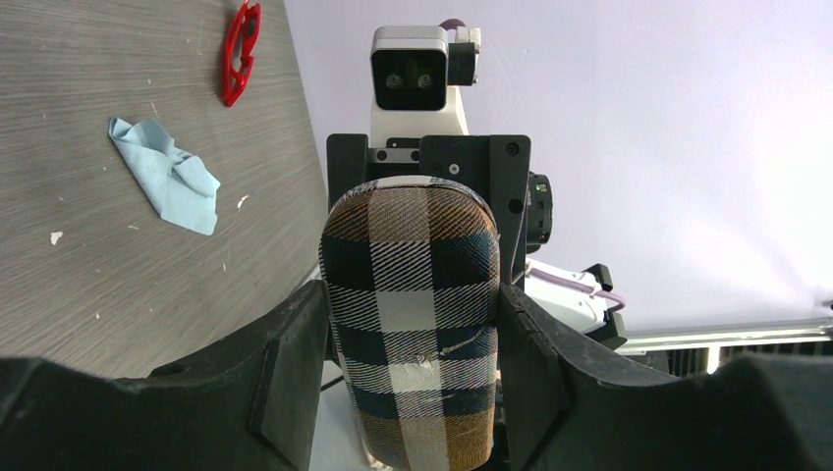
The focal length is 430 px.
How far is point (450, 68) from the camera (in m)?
0.23
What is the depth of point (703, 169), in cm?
73.9
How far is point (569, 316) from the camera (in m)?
0.42
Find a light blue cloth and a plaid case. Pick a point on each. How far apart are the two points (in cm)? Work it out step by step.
Light blue cloth: at (178, 182), depth ≈ 39.5 cm
Plaid case: at (409, 239), depth ≈ 12.8 cm
Offset in the image plane ≈ 22.7 cm
Depth offset = 39.5 - 12.8 = 26.7 cm
Total distance = √(offset in the image plane² + depth offset²) = √(22.7² + 26.7²) = 35.0 cm
